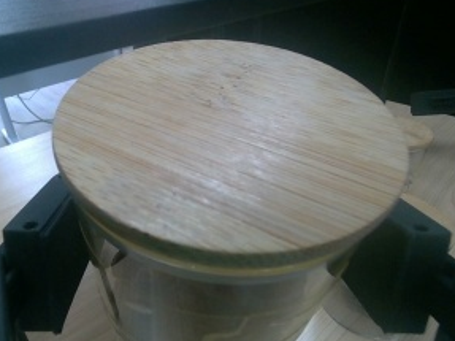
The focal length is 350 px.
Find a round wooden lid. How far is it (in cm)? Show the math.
Pixel: (232, 154)
Edges: (57, 157), (406, 157)
Span in pixels = 406 - 57 = 349 px
Real span ≈ 6.5 cm
Distance = focal length × real span / span in pixels = 350 × 6.5 / 349 = 6.5 cm
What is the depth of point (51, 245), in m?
0.07
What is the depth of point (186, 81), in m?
0.08
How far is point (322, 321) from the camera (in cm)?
25.7
